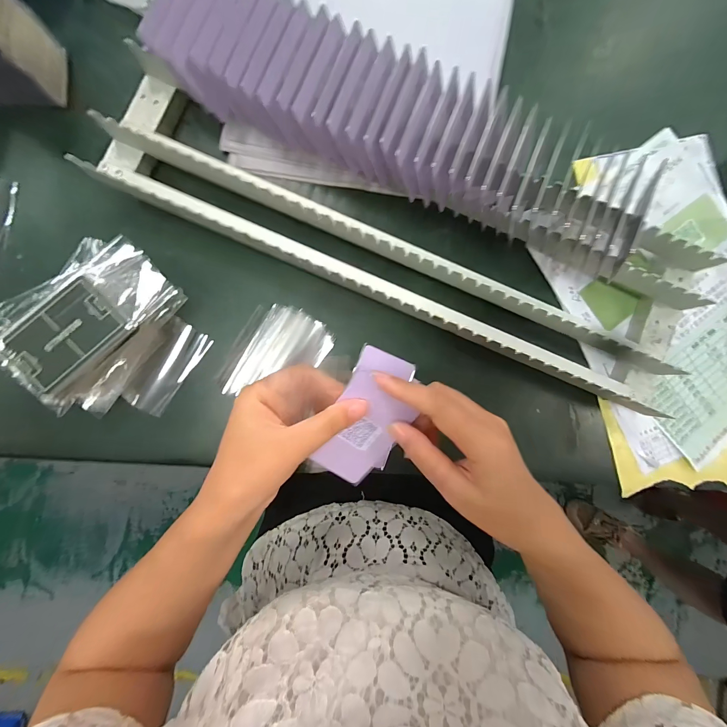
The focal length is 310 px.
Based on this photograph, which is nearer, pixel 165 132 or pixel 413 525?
pixel 165 132

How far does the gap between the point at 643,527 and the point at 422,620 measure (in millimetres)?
1238

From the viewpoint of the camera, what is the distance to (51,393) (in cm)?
24.4

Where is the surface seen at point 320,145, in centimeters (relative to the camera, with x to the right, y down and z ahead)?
(-3.5, -17.8, 25.6)

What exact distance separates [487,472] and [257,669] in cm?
18.2

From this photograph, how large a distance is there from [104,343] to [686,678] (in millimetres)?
529

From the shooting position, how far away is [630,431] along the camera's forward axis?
0.319 m

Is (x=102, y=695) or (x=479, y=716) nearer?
(x=479, y=716)

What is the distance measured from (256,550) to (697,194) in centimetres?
64.6

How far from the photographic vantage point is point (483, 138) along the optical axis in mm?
315

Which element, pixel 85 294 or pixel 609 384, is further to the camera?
pixel 609 384

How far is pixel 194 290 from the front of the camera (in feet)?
0.980

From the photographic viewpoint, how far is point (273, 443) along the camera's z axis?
0.208 m

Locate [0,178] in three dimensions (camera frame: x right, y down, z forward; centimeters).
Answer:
(-34.2, -17.4, 29.5)

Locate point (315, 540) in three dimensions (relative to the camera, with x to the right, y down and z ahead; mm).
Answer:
(-56, 209, 370)

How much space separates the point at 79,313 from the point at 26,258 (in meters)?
0.123

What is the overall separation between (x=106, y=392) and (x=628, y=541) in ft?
4.479

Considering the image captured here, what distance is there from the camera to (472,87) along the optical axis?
1.031ft

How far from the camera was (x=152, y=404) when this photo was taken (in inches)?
11.66

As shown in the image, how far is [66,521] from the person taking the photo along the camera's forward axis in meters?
1.006

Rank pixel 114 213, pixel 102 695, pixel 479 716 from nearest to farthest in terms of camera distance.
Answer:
pixel 479 716 → pixel 102 695 → pixel 114 213

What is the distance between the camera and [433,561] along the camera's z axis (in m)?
0.362

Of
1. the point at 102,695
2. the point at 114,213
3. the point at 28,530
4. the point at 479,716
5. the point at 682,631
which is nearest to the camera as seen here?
the point at 479,716
